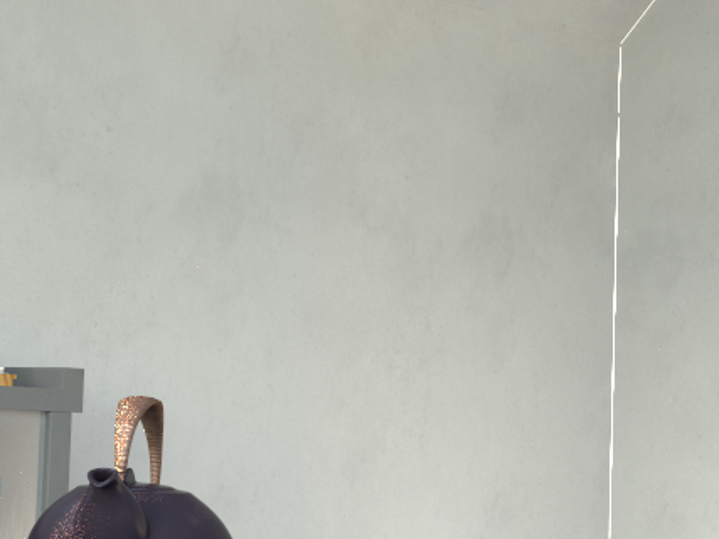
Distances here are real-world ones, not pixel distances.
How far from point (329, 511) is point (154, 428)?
9.85 feet

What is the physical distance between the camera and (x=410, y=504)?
4649 mm

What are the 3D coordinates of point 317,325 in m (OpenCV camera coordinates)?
(-0.13, 0.17, 4.45)

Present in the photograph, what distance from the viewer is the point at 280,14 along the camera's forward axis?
4431 millimetres

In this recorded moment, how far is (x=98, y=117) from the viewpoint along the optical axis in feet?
13.1

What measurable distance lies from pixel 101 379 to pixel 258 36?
44.9 inches

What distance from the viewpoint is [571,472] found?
512 centimetres

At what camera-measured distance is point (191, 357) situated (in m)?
4.15

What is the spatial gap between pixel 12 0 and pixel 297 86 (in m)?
0.96

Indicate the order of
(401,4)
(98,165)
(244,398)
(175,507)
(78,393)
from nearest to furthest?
1. (175,507)
2. (78,393)
3. (98,165)
4. (244,398)
5. (401,4)

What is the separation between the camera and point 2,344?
3755 millimetres

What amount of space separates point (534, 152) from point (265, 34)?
113cm

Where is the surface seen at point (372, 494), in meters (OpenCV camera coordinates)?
(0.03, 0.68, 4.55)

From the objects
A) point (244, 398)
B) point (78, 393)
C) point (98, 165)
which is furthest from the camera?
point (244, 398)

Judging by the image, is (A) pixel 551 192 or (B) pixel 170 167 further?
(A) pixel 551 192

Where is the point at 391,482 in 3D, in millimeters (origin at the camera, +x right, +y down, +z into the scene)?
(86, 650, 4602)

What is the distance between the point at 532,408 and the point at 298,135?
1.25 meters

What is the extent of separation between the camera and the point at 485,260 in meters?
4.92

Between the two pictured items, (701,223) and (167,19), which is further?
(701,223)

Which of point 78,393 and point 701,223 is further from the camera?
point 701,223

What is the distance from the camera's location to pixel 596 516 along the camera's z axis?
17.0ft

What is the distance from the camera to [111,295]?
13.1ft

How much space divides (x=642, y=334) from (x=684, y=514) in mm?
605
